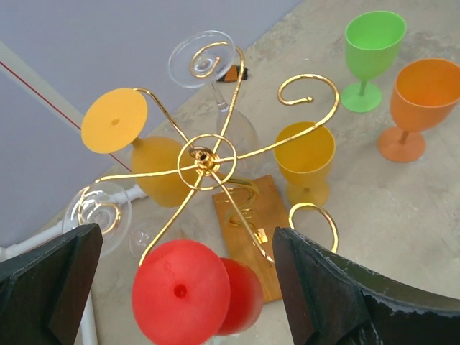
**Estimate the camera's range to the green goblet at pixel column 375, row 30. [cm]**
49.6 centimeters

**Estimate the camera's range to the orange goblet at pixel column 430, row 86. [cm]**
44.4 centimeters

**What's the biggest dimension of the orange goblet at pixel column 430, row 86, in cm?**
17.9 centimeters

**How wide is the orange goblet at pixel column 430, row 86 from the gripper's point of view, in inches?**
3.1 inches

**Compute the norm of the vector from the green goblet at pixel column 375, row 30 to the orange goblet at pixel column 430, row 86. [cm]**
12.9 centimeters

